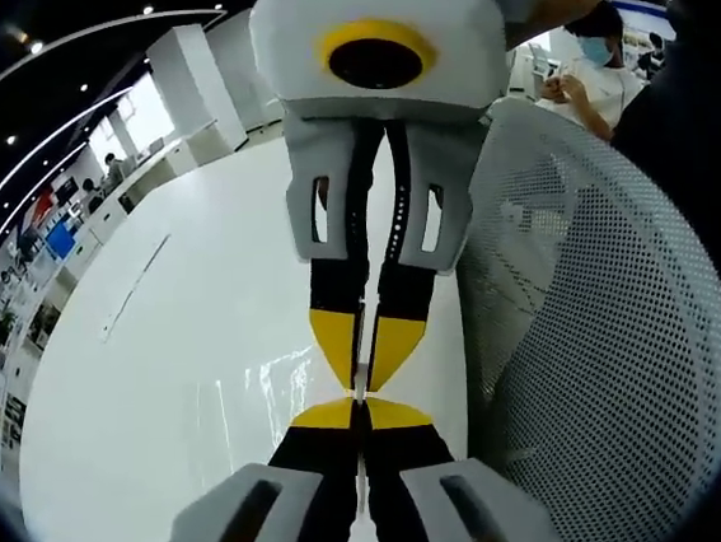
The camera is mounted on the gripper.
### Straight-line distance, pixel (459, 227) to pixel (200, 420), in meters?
0.279

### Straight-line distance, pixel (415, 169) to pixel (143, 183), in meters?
3.600

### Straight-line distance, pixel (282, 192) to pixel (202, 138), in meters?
3.862

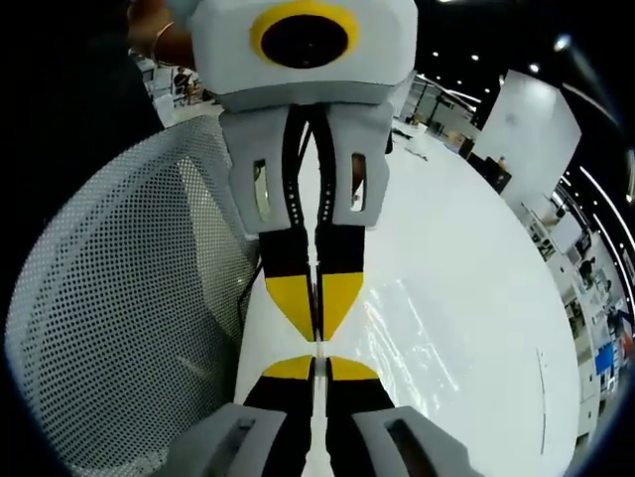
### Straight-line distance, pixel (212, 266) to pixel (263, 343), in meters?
0.089

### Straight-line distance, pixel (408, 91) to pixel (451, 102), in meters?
1.254

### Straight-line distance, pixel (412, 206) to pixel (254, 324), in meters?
0.379

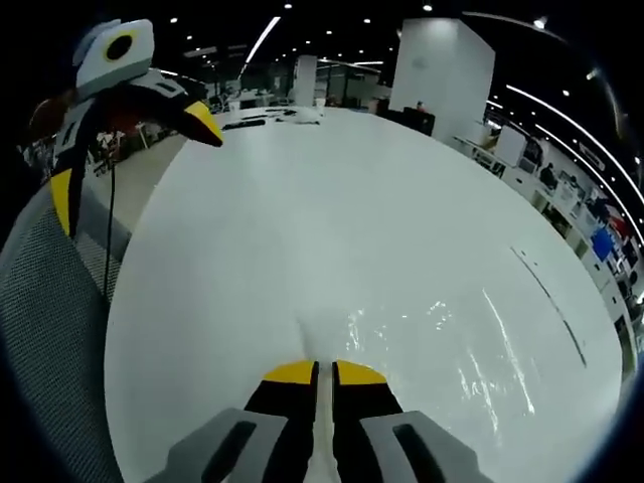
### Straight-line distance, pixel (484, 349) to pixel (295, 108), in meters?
1.525

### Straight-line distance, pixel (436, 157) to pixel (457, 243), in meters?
0.514

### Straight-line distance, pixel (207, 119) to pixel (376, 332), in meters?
0.221

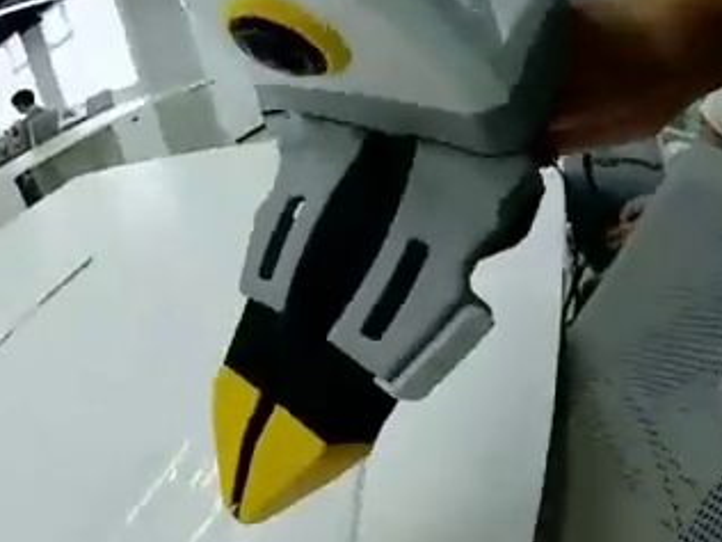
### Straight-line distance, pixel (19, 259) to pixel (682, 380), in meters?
0.925

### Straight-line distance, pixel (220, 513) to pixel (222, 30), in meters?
0.238

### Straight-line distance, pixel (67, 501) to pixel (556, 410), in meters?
0.334

